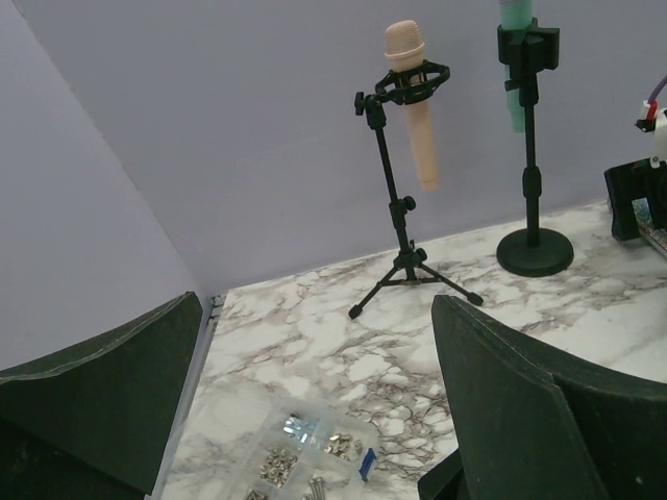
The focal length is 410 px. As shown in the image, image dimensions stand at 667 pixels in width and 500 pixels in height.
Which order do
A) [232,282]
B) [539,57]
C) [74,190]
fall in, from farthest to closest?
[232,282] > [74,190] > [539,57]

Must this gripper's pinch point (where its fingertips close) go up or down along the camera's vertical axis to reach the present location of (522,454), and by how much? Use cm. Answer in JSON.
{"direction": "down", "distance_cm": 2.0}

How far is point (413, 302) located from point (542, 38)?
0.380 metres

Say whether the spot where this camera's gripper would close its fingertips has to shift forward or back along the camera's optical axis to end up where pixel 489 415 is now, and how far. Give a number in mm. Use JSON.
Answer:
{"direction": "back", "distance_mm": 54}

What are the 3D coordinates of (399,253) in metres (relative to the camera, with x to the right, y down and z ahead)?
(0.096, -0.002, 0.621)

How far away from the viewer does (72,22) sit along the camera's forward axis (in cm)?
55.0

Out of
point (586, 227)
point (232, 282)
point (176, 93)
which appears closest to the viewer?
point (176, 93)

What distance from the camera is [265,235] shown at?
2.457 ft

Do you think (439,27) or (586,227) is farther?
(586,227)

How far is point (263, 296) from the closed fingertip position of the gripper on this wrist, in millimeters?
623

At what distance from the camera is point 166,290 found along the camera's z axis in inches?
27.38

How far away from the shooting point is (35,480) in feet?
0.225

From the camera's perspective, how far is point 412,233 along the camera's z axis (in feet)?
2.453

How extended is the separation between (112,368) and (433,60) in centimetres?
60.8

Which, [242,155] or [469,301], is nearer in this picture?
[469,301]

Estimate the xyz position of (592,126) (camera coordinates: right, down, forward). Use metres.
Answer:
(0.403, -0.202, 0.635)

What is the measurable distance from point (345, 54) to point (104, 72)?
1.148ft

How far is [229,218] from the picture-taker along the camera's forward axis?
0.727m

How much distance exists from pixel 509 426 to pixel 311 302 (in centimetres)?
62.4

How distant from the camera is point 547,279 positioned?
591 mm

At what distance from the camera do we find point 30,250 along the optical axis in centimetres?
45.9

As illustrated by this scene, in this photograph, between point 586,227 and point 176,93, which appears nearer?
point 176,93

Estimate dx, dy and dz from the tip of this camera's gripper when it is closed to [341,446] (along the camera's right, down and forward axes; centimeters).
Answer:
(1.2, 20.3, 32.2)

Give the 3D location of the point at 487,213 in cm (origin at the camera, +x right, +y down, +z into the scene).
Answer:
(26.8, -7.5, 72.4)

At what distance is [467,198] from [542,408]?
0.677 metres

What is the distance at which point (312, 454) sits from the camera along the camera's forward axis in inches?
18.41
